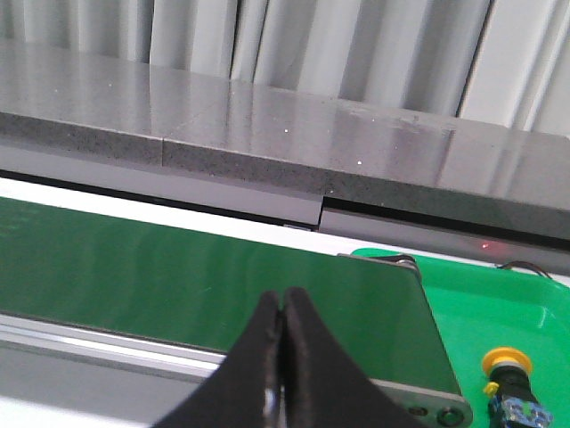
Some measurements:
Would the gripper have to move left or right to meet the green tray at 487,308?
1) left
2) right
2

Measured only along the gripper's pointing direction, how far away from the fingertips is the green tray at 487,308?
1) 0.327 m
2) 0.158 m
1

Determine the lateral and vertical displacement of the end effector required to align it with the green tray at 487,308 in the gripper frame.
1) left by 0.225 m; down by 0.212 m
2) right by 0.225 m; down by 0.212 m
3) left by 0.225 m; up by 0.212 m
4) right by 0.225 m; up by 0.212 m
2

